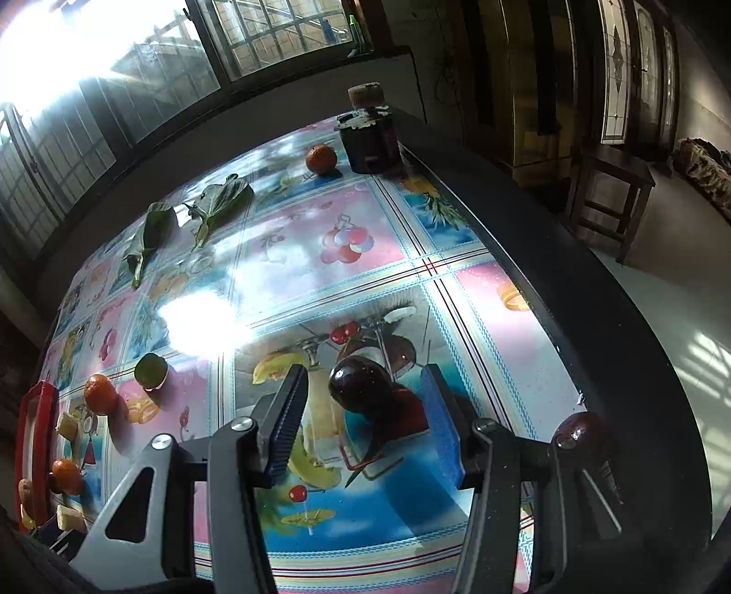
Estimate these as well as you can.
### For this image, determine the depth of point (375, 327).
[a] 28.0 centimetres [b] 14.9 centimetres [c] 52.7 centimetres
b

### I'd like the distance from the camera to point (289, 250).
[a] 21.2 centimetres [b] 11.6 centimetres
a

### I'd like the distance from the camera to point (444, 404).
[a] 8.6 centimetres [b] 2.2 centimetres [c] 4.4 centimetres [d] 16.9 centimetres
a

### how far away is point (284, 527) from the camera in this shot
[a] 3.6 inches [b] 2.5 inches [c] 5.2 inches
a

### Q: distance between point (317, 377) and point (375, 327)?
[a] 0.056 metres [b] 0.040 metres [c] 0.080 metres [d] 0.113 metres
b

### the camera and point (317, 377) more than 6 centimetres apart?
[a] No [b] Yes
b

